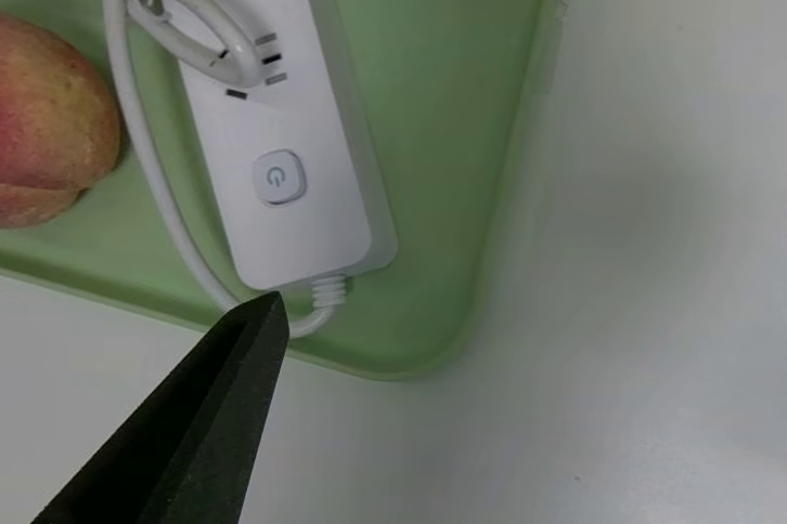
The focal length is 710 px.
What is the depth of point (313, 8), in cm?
22.3
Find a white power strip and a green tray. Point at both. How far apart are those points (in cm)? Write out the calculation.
White power strip: pixel (281, 127), depth ≈ 22.4 cm
Green tray: pixel (439, 11), depth ≈ 24.2 cm
Offset in the image plane ≈ 6.7 cm
Depth offset = 24.2 - 22.4 = 1.8 cm
Straight-line distance = sqrt(offset in the image plane^2 + depth offset^2) = sqrt(6.7^2 + 1.8^2) = 6.9 cm
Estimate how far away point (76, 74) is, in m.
0.23
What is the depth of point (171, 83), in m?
0.26
